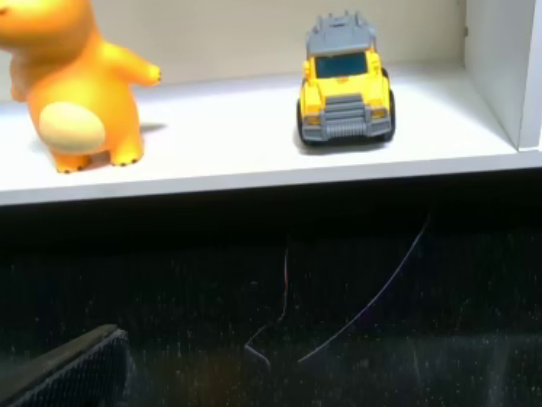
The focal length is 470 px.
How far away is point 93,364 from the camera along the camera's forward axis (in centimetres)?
9.1

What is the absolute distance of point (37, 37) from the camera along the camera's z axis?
0.971ft

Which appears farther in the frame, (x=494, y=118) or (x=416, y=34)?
(x=416, y=34)

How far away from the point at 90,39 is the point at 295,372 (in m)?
0.247

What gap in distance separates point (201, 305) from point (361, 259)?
0.125 meters

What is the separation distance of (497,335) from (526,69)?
0.161 metres

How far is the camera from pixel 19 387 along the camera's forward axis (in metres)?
0.078

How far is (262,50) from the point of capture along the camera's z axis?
0.458m

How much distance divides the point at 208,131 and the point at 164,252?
0.115 meters

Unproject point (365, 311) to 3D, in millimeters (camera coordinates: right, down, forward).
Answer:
(65, 74, 315)

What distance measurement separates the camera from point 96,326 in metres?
0.353

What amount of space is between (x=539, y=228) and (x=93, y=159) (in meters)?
0.346

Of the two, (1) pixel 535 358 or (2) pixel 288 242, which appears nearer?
(1) pixel 535 358

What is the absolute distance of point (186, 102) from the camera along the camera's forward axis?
439 mm

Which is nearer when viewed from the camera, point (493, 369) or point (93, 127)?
point (493, 369)

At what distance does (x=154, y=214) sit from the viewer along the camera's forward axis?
0.474 m

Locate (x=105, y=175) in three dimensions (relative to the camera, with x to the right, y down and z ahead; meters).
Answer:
(-0.112, -0.019, 0.337)

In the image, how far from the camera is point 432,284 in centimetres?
32.5

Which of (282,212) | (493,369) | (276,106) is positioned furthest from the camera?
(282,212)

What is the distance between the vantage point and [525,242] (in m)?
0.343

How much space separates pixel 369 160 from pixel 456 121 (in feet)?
0.262

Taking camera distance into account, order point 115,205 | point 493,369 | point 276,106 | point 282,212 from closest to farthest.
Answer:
1. point 493,369
2. point 276,106
3. point 282,212
4. point 115,205

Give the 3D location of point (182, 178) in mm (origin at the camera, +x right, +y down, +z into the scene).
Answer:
(-56, -16, 314)
